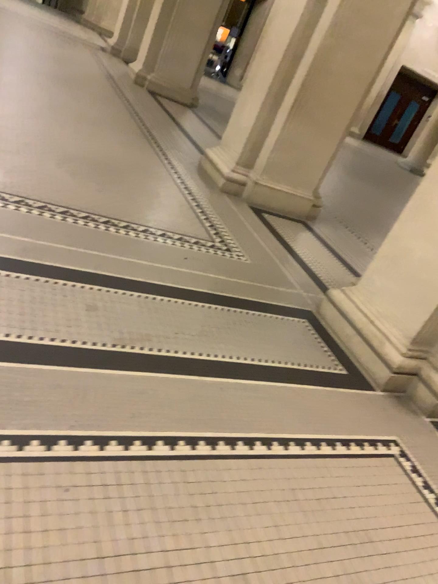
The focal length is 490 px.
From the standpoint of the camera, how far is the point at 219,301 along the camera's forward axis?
2.73 m

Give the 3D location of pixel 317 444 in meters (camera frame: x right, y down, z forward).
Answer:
(0.40, 0.65, 1.98)

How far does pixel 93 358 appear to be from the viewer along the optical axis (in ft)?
6.20

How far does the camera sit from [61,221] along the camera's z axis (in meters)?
2.77

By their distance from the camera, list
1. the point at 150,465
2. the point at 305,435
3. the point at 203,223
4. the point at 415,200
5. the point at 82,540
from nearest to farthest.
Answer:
the point at 82,540 < the point at 150,465 < the point at 305,435 < the point at 415,200 < the point at 203,223

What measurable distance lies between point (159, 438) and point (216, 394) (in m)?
0.41

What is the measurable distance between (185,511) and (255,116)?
3776 millimetres

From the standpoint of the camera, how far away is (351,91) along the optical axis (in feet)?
14.7

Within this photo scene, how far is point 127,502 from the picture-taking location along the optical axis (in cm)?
141

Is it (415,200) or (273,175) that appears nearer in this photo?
(415,200)

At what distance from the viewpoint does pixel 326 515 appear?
1.67 m

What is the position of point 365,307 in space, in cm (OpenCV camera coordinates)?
(86, 13, 284)

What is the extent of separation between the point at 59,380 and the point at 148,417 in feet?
1.12

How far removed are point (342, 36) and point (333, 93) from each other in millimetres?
461

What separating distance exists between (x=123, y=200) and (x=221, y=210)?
1003mm

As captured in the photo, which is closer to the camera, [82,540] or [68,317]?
[82,540]

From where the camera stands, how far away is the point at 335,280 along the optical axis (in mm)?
3799

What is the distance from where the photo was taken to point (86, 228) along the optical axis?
2.82m

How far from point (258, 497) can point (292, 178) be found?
3.58 m

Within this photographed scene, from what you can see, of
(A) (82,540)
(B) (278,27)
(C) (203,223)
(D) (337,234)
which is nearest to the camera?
(A) (82,540)

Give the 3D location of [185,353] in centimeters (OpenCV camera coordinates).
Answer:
(-15, 30, 217)

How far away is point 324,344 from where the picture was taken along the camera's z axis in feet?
9.14

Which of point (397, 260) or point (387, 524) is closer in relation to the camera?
point (387, 524)
